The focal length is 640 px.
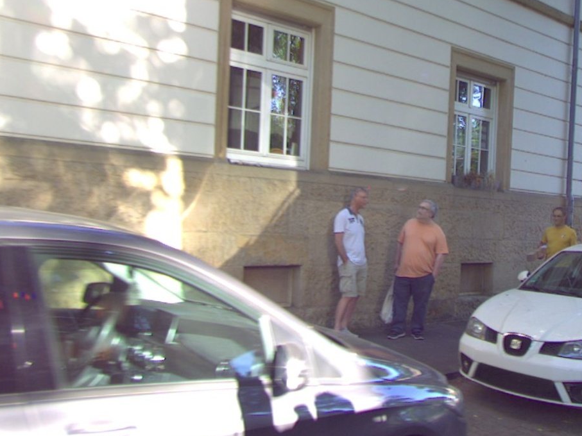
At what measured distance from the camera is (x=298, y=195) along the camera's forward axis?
7.57 meters

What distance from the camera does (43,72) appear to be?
6021 millimetres

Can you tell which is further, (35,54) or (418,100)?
(418,100)

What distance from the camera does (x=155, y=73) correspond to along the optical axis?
661 centimetres

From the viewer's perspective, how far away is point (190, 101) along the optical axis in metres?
6.84

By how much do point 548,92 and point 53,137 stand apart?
8164 mm

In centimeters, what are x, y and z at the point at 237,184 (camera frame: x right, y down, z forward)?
(-57, -35, 710)

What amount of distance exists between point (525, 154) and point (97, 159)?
706 cm

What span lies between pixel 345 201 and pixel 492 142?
352 cm

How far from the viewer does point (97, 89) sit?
20.6ft

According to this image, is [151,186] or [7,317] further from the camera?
[151,186]

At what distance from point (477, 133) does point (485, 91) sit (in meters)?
0.68

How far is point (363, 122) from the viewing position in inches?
324

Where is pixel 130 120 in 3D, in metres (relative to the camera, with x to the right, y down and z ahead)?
(-1.57, -0.92, 6.48)

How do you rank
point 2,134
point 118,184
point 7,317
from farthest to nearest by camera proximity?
point 118,184 → point 2,134 → point 7,317

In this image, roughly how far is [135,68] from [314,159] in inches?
95.1

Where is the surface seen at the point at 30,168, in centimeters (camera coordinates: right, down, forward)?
(-229, -42, 589)

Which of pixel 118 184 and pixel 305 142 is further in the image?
pixel 305 142

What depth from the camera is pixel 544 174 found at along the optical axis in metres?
10.6

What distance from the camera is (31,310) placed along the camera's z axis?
3.25 m

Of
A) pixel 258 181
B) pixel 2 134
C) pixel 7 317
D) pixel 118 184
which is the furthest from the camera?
pixel 258 181

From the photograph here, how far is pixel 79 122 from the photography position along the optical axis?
6216 mm

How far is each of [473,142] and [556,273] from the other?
13.9ft
